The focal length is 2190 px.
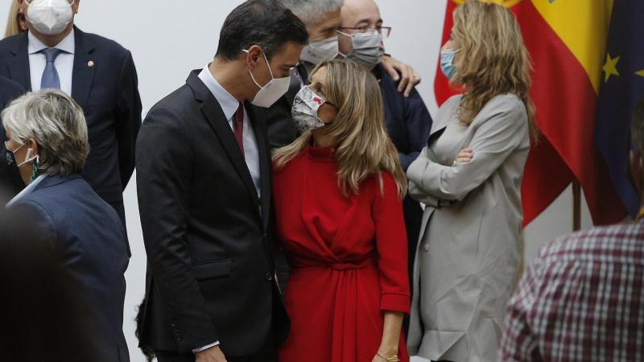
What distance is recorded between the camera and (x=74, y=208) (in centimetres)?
635

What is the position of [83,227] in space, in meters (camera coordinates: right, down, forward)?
(-0.69, 0.13, 6.32)

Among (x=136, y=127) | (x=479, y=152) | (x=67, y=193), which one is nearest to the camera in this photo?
(x=67, y=193)

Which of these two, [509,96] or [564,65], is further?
[564,65]

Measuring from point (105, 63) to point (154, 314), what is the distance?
2948 millimetres

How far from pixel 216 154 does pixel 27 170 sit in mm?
745

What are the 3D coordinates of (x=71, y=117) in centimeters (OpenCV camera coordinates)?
(-77, -19, 674)

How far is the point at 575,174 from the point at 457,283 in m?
2.20

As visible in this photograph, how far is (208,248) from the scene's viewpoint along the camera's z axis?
630cm

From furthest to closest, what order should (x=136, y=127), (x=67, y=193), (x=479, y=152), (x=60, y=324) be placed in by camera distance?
(x=136, y=127) > (x=479, y=152) > (x=67, y=193) > (x=60, y=324)

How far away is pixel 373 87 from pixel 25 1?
2.38 m

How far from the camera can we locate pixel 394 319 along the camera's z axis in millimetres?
7039

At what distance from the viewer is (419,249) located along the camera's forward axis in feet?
27.4

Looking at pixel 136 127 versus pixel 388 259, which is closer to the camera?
pixel 388 259

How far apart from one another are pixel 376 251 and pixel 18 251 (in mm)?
4484

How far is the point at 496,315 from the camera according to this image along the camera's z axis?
8.09 metres

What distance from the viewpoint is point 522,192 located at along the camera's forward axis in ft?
34.1

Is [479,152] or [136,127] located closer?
[479,152]

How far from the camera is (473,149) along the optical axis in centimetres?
803

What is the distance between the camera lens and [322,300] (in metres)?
6.99

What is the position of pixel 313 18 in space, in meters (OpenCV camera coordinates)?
(-0.03, -0.63, 8.55)

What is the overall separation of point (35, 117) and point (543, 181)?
13.9 feet

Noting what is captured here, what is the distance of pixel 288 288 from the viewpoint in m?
7.07
